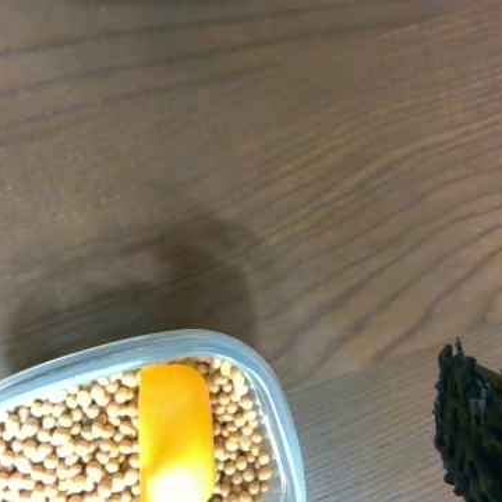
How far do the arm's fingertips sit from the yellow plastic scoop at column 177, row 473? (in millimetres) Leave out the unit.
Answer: 103
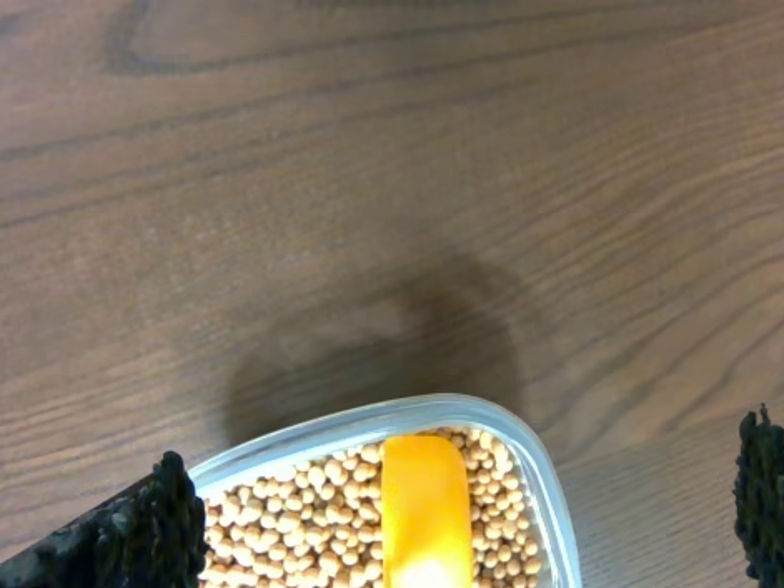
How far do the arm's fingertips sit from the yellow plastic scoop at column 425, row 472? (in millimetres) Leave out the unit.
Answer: 106
